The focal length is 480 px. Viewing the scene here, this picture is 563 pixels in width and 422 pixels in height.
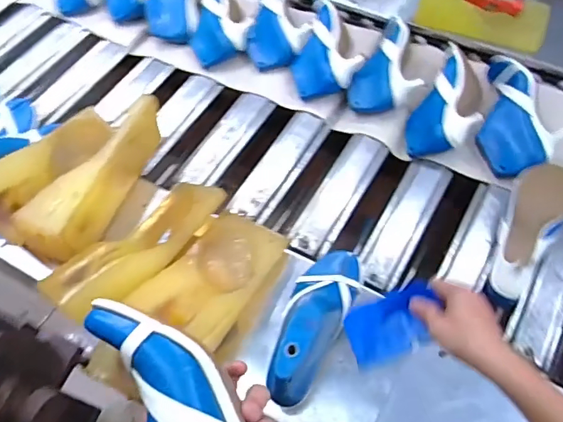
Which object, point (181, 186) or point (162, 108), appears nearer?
point (181, 186)

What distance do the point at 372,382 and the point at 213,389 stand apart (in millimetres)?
419

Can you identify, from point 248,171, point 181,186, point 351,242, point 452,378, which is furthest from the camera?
point 351,242

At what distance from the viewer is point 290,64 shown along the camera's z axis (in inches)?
40.96

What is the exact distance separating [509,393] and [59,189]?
67.5 cm

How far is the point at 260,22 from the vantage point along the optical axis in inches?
41.45

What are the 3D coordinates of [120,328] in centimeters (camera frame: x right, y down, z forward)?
(-11.8, 8.7, 35.6)

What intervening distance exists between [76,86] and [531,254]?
959mm

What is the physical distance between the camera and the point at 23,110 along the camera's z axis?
3.180 feet

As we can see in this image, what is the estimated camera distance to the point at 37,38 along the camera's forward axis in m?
1.138

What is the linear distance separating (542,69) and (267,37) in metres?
0.569

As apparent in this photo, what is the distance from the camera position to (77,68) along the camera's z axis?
1087 mm

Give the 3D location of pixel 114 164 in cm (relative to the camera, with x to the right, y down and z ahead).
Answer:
(-27.6, -7.6, 80.0)

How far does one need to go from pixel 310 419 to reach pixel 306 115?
585 mm

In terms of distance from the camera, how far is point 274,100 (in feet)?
3.386

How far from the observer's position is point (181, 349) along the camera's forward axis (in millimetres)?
352

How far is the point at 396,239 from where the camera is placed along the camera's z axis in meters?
0.857

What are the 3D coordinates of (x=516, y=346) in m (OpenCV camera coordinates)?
(0.377, 0.216, 0.767)

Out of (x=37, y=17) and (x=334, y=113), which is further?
(x=37, y=17)

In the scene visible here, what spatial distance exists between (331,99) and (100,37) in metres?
0.586

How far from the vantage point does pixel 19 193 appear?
0.817 m

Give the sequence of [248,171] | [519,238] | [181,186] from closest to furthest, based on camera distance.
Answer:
[519,238]
[181,186]
[248,171]

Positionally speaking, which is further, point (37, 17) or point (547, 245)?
point (37, 17)
